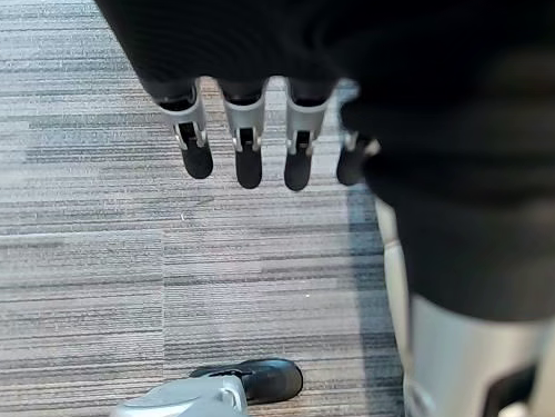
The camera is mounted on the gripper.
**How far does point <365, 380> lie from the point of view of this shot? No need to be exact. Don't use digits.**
twenty-two inches

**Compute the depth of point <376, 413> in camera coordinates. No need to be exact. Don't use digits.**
twenty-one inches

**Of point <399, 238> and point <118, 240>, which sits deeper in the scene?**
point <118, 240>

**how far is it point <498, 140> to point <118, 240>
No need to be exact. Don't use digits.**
twenty-five inches

